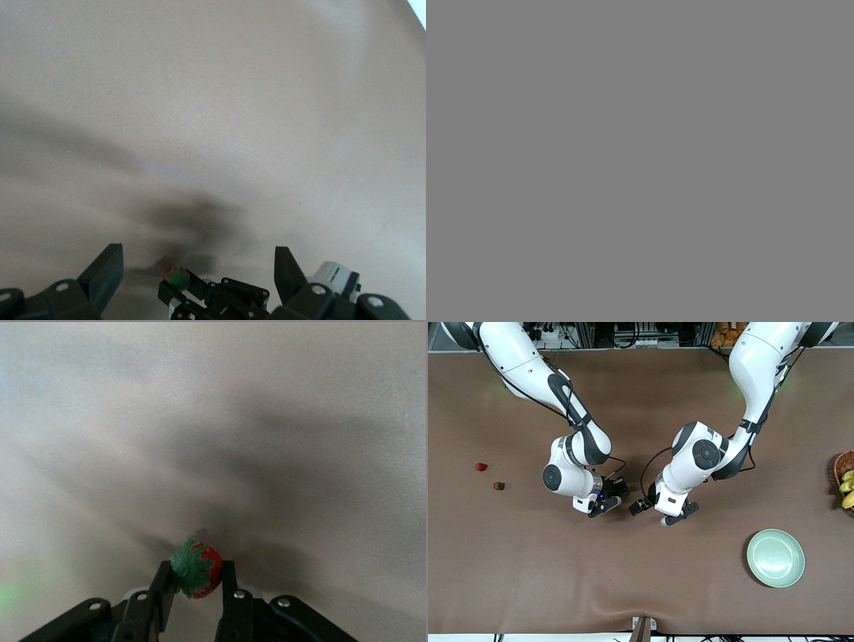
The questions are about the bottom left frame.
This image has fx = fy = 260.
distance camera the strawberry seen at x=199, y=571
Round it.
About 14 centimeters from the camera.
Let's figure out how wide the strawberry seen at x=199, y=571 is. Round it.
Maybe 3 centimeters.
